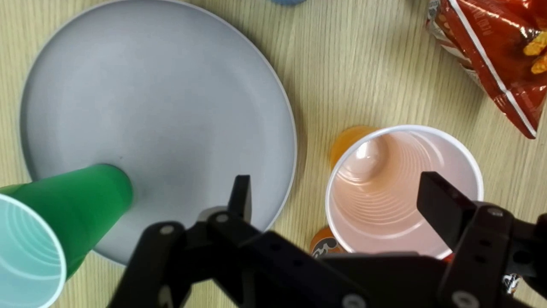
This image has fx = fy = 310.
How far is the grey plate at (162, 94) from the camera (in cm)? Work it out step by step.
True span ≈ 26.5 cm
Opposite edges: (24, 156), (285, 92)
Span in pixels = √((285 − 24)² + (156 − 92)²) = 269 px
Distance = focal length × true span ÷ span in pixels = 310 × 26.5 ÷ 269 = 30.5 cm
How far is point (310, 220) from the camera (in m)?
0.32
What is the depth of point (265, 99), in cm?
29.5
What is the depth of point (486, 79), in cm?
23.3
